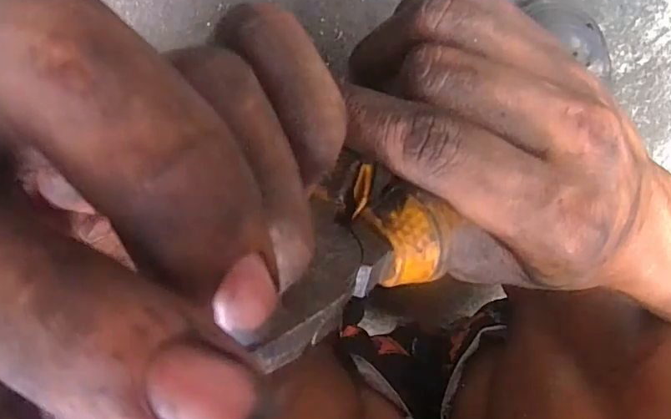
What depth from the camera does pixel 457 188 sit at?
0.390 ft

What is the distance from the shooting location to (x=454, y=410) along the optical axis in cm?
33.7

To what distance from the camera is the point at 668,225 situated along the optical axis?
17.6 centimetres

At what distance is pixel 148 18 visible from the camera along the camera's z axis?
37.0 cm

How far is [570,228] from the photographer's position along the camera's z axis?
0.120 metres
